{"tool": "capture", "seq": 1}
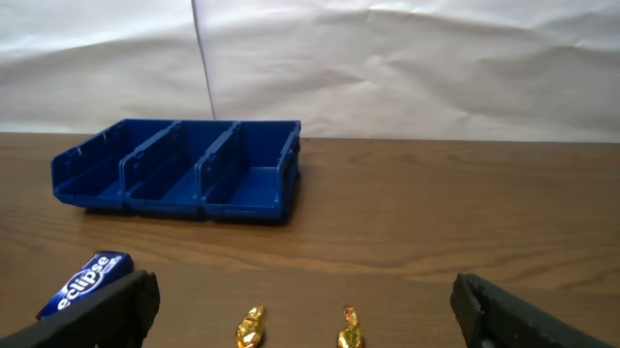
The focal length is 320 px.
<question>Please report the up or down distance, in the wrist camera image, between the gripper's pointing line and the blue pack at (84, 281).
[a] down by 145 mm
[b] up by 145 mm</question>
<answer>a</answer>
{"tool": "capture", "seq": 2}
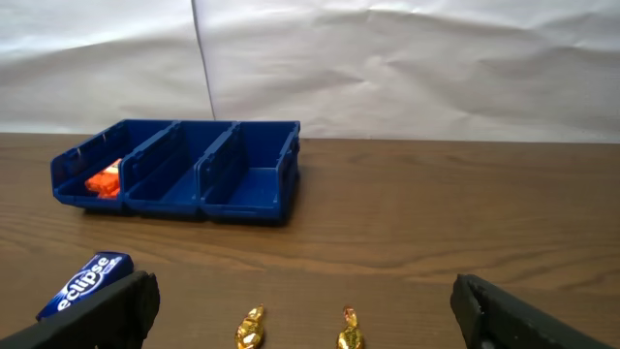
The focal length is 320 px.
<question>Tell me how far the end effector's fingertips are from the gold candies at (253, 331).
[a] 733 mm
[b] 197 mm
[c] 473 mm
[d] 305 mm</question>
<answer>b</answer>
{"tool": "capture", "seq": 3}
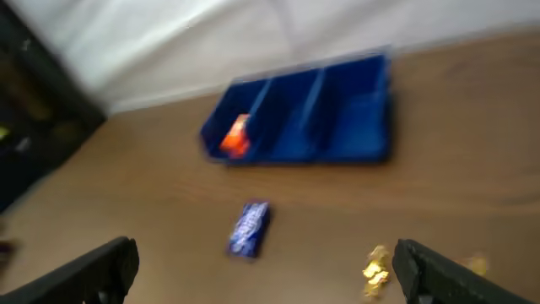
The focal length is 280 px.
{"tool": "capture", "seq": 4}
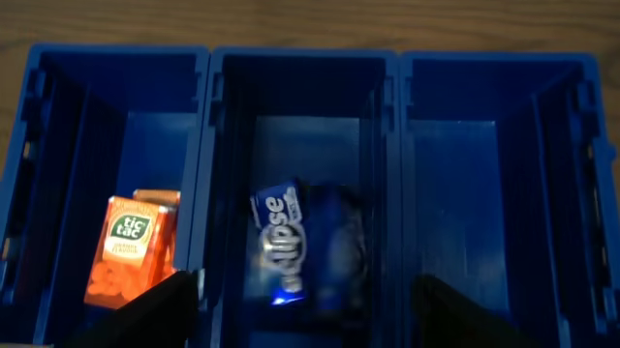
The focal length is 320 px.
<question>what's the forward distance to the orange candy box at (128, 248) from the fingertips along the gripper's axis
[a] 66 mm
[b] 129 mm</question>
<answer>a</answer>
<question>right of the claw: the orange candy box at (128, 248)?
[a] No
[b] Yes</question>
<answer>a</answer>
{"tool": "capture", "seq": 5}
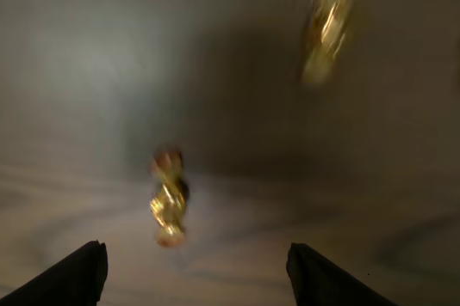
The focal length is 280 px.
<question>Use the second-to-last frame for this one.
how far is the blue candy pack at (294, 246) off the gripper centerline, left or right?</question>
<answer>left by 10 mm</answer>
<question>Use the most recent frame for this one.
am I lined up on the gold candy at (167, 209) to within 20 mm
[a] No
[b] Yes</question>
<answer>a</answer>
